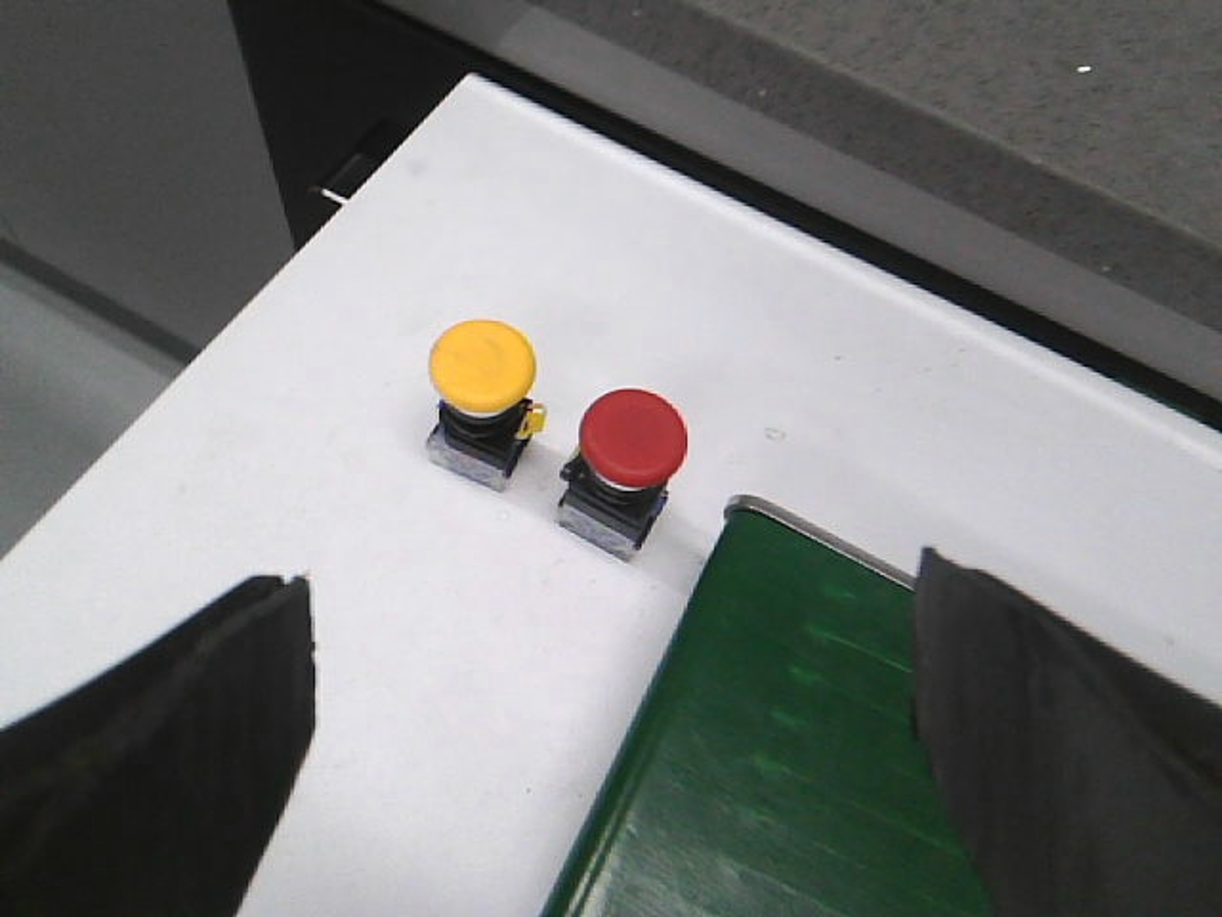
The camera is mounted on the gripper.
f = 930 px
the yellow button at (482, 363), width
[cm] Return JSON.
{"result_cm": 3.7}
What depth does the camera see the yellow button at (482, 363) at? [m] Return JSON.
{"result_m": 0.332}
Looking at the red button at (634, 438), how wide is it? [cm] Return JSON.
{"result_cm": 3.7}
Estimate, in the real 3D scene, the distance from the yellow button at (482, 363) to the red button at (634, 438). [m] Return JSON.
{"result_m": 0.061}
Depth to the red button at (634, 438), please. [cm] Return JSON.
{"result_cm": 32.4}
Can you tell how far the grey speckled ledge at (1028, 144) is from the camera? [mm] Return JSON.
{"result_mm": 389}
